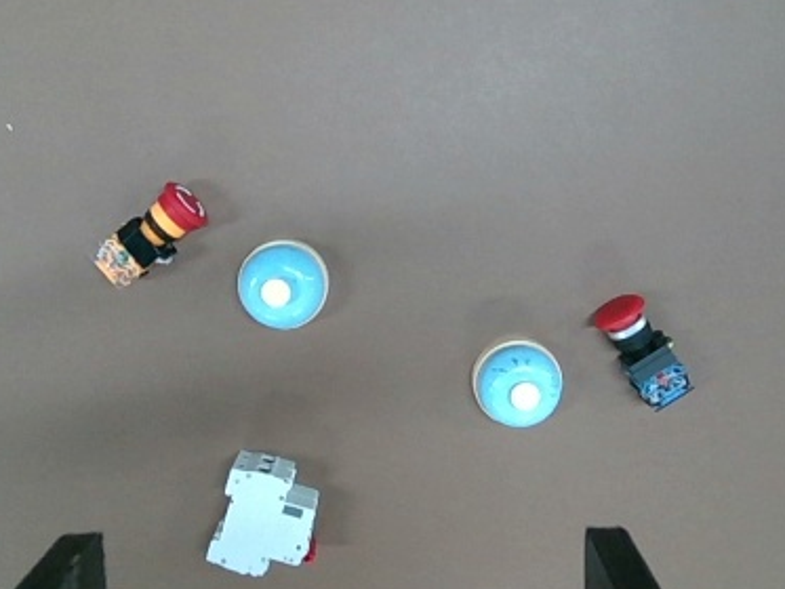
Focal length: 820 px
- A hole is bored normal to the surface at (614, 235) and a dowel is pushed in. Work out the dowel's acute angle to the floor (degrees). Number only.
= 90
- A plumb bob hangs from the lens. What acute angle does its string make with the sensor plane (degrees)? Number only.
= 79
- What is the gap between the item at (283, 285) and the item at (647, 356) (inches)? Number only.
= 7.5
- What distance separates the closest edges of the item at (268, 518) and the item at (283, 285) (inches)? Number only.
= 3.8
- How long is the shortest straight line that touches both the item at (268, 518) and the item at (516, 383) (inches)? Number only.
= 5.3
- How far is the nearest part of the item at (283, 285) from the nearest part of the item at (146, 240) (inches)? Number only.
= 1.4
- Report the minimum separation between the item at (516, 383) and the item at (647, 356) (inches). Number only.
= 1.5
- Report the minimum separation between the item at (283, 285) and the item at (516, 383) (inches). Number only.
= 4.6
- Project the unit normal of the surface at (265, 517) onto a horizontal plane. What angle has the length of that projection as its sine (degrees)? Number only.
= 4
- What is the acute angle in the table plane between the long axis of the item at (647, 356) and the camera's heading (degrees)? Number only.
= 31
